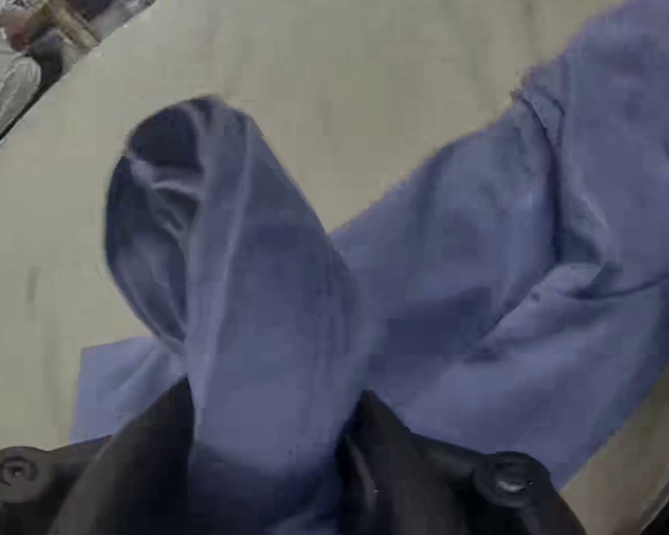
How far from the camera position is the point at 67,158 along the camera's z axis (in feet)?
1.00

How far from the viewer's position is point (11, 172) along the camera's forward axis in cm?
39.8

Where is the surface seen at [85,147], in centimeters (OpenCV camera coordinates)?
(-30.2, -14.1, 29.4)

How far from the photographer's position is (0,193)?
376 millimetres

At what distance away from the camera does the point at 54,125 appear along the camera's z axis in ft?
1.29

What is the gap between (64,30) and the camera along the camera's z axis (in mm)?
868

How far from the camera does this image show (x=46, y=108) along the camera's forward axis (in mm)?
487

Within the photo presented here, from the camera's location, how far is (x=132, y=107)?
0.29 meters

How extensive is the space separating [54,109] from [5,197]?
0.25 m

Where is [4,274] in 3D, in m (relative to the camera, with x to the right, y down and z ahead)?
(-0.395, 0.032, 0.252)

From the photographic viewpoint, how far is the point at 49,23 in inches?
31.05

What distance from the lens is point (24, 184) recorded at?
0.34 metres

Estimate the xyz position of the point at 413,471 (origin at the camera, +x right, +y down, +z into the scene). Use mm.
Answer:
(21, 50, 70)
